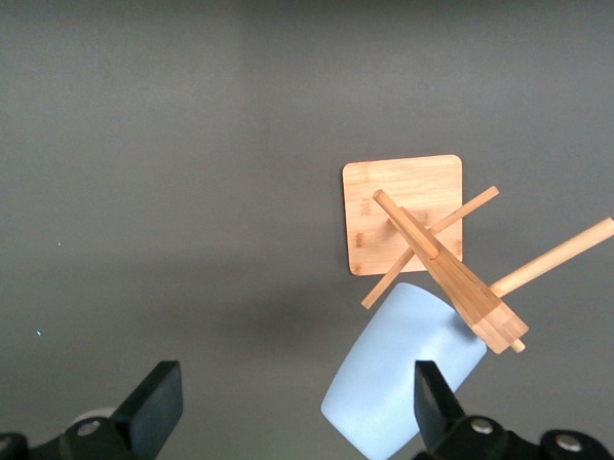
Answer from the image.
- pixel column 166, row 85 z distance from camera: 53.8cm
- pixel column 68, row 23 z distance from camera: 52.7cm
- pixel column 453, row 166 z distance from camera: 53.5cm
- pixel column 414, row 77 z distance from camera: 52.3cm
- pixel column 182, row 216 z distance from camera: 57.5cm
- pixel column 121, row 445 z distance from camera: 9.7cm
